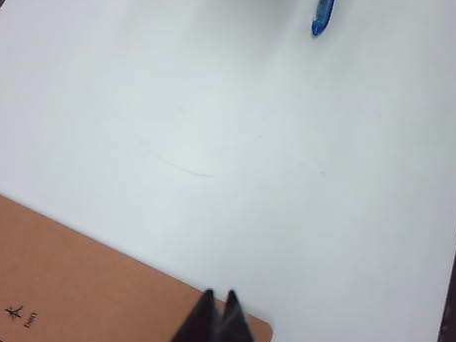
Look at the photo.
The gripper needs to line up with the notebook at (54, 286); what side-to-side move does that take? Answer in mm. left: 143 mm
How far away does the notebook at (54, 286) sit from the point where this was shot? Answer in mm. 330 mm
